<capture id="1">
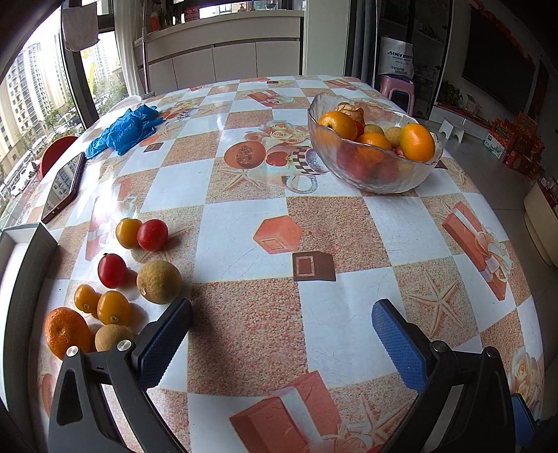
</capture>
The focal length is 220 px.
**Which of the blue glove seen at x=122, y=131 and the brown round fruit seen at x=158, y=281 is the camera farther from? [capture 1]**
The blue glove.

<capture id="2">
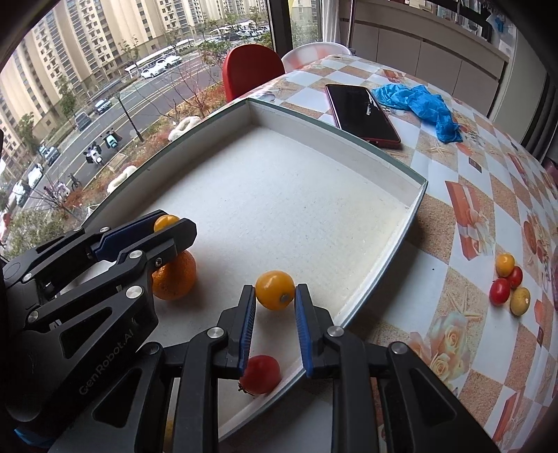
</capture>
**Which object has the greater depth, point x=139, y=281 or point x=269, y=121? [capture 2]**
Point x=269, y=121.

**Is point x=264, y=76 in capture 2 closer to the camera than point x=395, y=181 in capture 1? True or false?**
False.

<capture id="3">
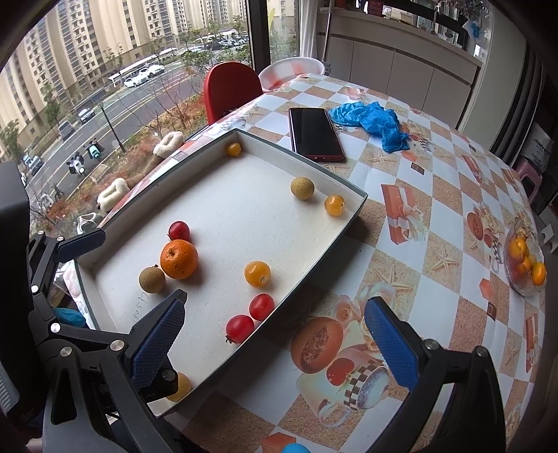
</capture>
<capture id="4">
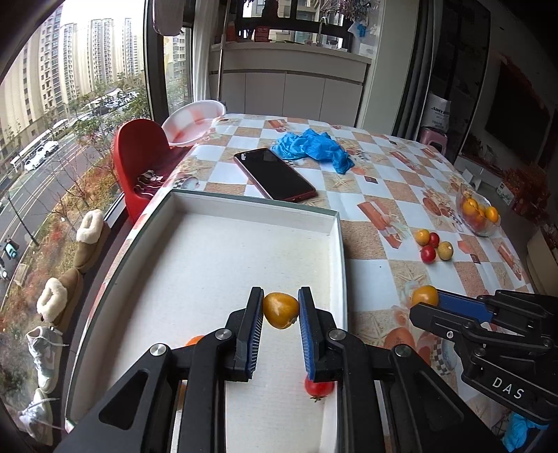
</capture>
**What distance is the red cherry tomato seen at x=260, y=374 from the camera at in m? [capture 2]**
Around 0.092m.

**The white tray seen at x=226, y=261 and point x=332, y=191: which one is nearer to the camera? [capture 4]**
The white tray seen at x=226, y=261.

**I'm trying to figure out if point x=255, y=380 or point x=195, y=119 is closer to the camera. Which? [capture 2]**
Point x=255, y=380.

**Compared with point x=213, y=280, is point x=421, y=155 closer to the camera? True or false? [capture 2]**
False.

